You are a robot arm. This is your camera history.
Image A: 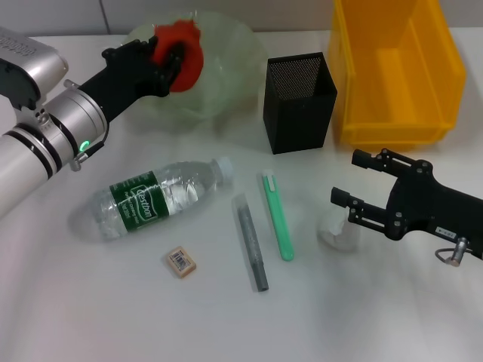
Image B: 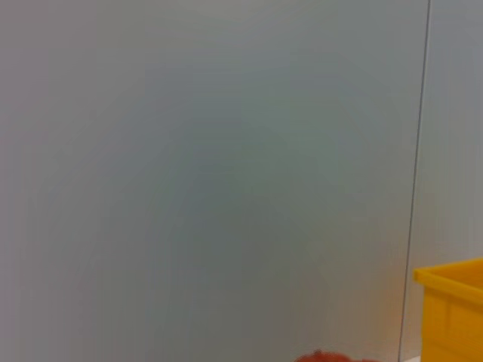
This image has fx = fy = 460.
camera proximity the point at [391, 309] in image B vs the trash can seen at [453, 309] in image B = The trash can seen at [453, 309] in image B.
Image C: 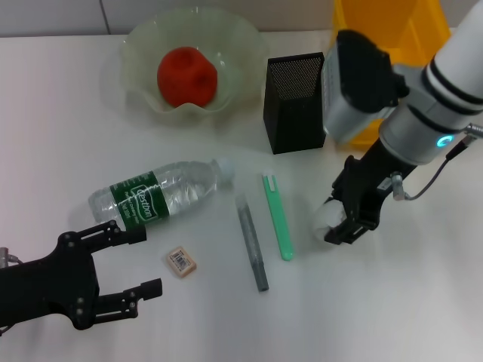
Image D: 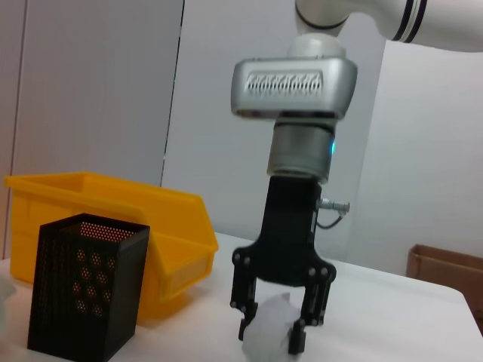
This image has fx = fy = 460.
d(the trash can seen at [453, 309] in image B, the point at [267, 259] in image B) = 6 in.
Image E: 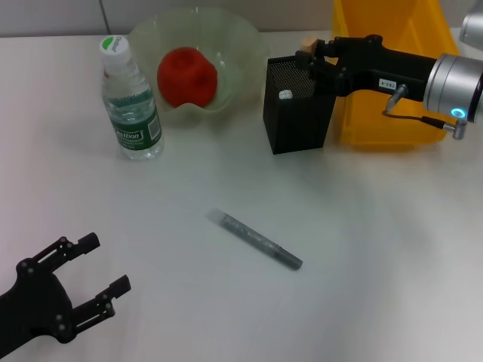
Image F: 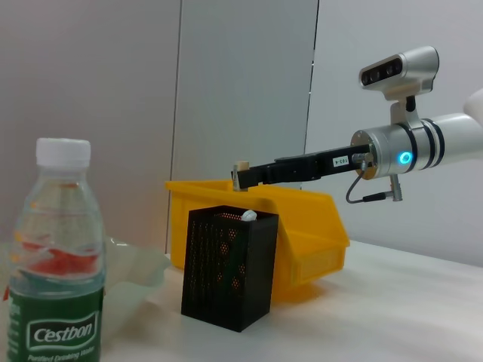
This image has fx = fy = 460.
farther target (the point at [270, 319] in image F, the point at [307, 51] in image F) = The point at [307, 51] in image F.
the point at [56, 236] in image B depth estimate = 12 in.
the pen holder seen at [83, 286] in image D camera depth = 15 in.
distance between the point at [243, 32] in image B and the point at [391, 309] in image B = 12 in.
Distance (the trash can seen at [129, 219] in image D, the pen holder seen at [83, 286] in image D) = 4 in.
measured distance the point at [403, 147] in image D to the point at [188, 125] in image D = 77 in.
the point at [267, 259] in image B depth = 15 in.
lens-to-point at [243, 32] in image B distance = 13 in.
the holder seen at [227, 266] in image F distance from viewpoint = 18 in.
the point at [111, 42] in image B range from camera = 12 in.
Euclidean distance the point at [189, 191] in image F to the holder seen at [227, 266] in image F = 7 in.
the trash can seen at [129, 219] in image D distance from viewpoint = 19 in.
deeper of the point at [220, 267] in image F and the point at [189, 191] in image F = The point at [189, 191] in image F.
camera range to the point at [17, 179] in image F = 21 in.
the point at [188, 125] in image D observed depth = 38 in.
